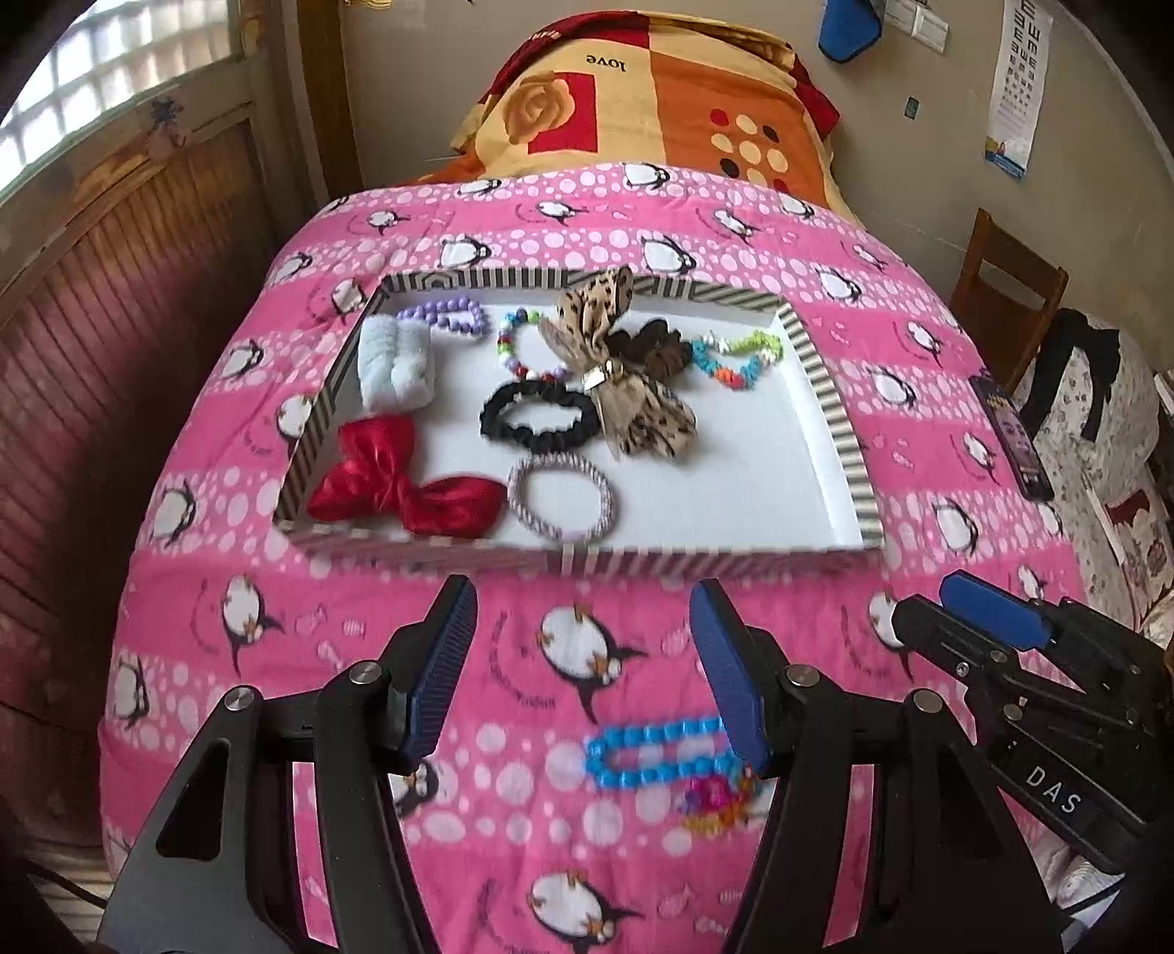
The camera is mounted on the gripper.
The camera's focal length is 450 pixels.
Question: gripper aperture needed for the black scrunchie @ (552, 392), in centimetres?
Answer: 7.2 centimetres.

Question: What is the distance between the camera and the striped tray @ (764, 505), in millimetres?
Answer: 258 millimetres.

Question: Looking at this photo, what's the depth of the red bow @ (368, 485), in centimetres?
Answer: 22.6 centimetres.

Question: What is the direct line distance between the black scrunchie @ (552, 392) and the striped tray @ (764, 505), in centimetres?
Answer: 15.0 centimetres.

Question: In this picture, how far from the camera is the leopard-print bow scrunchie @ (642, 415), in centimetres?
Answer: 26.0 centimetres.

